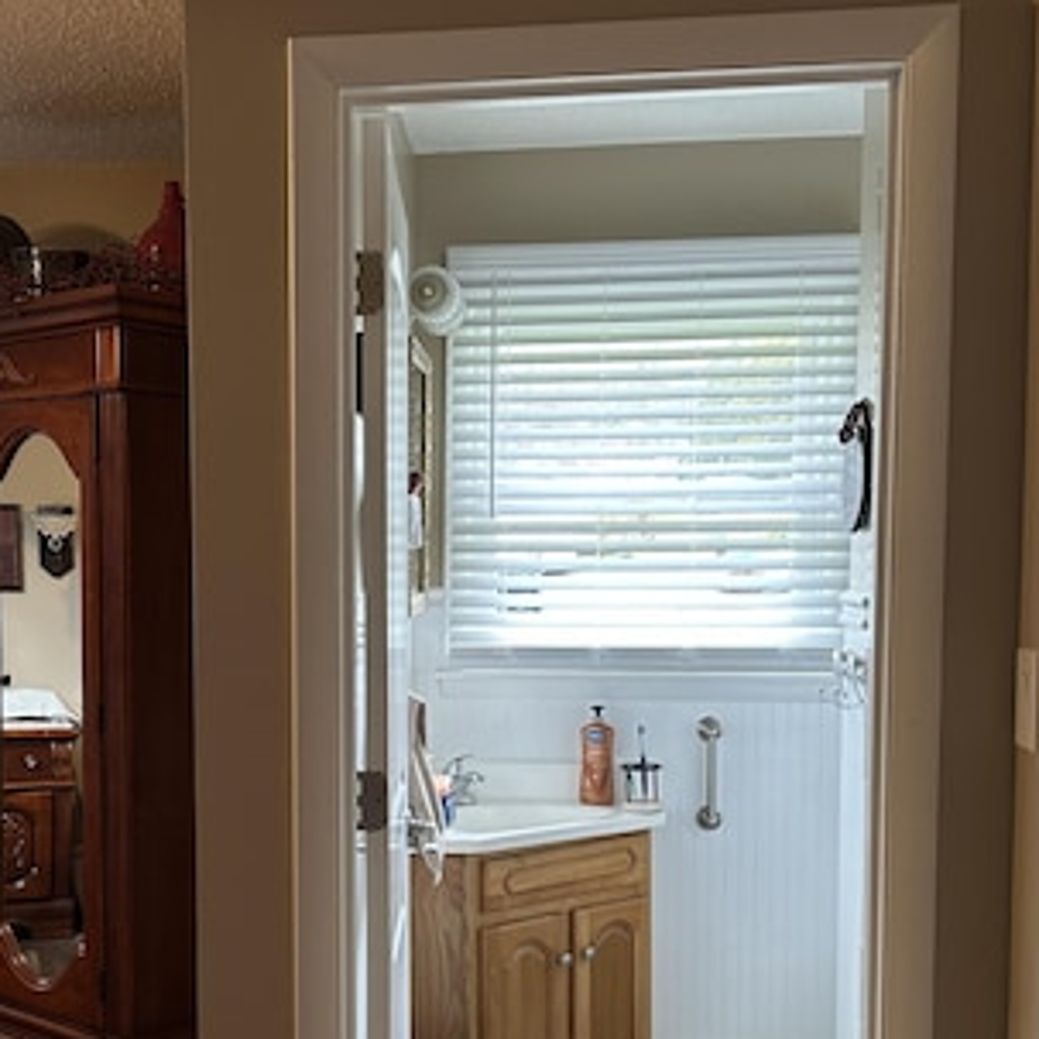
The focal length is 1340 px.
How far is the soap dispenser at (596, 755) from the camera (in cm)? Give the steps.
Opposite edges: (596, 704), (596, 806)
Physical size ≈ 26.4 cm
Size in pixels = 806 − 704 = 102 px
Depth = focal length × physical size / size in pixels = 1340 × 26.4 / 102 = 346.8 cm
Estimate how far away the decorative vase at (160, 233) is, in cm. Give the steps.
Opposite edges: (168, 180), (168, 279)
Physical size ≈ 20.8 cm
Size in pixels = 279 − 180 = 99 px
Depth = focal length × physical size / size in pixels = 1340 × 20.8 / 99 = 281.5 cm
